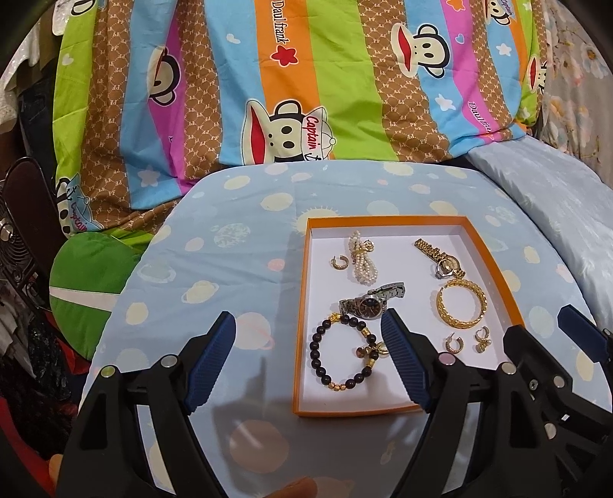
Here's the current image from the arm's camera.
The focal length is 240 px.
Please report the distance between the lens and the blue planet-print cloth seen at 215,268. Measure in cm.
Estimated at 26.6 cm.
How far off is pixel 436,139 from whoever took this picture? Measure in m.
About 0.439 m from the camera.
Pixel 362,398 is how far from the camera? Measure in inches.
6.0 in, roughly.
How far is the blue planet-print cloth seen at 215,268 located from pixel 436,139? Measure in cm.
Looks like 52.0 cm.
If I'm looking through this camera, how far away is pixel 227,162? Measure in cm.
That's 49.3 cm.
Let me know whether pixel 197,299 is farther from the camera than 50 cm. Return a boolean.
False
